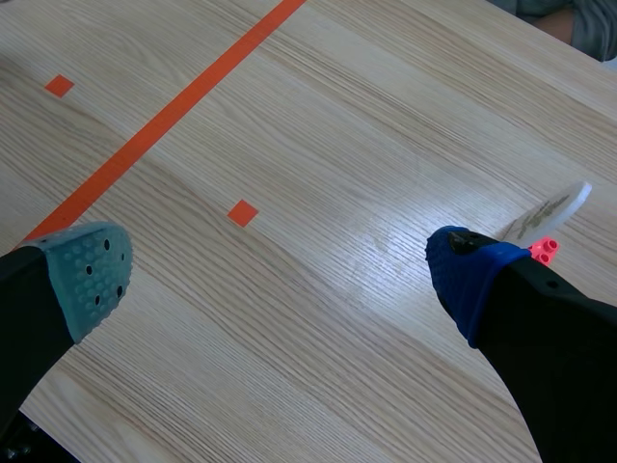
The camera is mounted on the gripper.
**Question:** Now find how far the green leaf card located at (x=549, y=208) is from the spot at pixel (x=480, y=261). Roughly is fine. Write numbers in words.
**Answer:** Twenty-four centimetres

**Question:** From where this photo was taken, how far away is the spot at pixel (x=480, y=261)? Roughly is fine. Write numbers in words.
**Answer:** Nine centimetres

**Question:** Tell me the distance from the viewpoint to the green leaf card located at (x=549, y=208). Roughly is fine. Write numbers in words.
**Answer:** Twenty-eight centimetres

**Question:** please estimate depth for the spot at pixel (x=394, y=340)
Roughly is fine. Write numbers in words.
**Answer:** Thirty centimetres

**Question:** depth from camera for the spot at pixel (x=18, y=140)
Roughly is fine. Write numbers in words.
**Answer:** Thirty-three centimetres

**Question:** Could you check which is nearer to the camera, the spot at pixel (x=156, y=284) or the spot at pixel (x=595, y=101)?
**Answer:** The spot at pixel (x=156, y=284)

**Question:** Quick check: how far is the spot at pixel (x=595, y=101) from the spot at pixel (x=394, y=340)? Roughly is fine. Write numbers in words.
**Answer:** Thirty-six centimetres

